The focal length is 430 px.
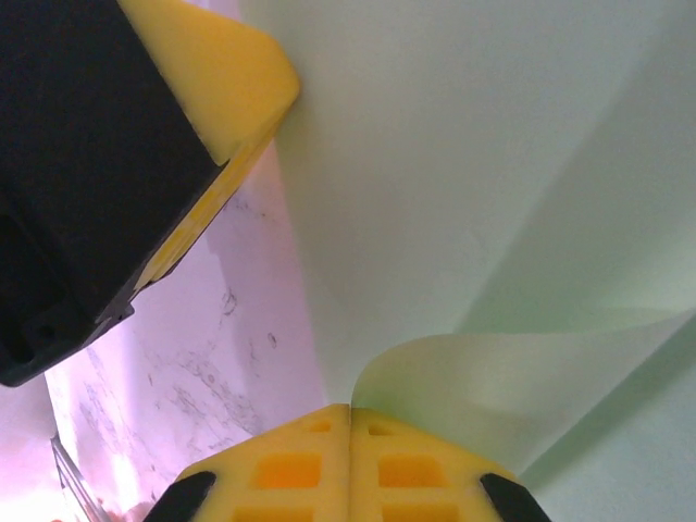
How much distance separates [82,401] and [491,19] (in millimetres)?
447

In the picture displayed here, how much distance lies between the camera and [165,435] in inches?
9.48

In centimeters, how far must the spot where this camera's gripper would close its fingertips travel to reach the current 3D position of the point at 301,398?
4.6

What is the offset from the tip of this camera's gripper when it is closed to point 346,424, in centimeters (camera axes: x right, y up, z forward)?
(-0.1, 0.6, -1.2)

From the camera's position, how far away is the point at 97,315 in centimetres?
7.4

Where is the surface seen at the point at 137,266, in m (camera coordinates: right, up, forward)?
(-0.037, 0.000, 0.075)

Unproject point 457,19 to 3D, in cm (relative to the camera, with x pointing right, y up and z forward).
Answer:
(2.0, 4.4, 7.6)

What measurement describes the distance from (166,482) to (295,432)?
23.0 cm

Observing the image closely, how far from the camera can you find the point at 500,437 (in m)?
0.085

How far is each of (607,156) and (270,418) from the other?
132 millimetres

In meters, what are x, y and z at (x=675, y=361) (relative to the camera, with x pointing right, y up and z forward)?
(0.049, -0.015, 0.064)

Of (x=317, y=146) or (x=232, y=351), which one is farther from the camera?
(x=232, y=351)

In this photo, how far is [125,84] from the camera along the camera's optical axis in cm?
7.3

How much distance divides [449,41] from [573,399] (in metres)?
0.068

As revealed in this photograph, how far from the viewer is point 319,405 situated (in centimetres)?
13.0

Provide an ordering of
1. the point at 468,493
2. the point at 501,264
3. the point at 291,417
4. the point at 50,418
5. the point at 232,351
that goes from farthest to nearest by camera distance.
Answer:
the point at 50,418, the point at 232,351, the point at 291,417, the point at 501,264, the point at 468,493

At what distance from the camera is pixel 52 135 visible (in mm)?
71

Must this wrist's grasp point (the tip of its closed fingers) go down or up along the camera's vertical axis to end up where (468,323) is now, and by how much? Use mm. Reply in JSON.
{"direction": "up", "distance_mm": 24}

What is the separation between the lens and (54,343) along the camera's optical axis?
7.8 centimetres

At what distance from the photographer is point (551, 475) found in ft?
0.267

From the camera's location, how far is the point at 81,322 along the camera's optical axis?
79 millimetres

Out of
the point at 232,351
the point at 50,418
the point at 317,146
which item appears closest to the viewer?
the point at 317,146

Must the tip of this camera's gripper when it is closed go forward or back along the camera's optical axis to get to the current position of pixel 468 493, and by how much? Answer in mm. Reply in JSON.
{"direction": "back", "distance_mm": 34}

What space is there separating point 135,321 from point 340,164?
185 mm

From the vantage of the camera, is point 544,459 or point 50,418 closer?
point 544,459

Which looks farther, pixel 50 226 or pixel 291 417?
pixel 291 417

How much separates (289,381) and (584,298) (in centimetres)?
9.5
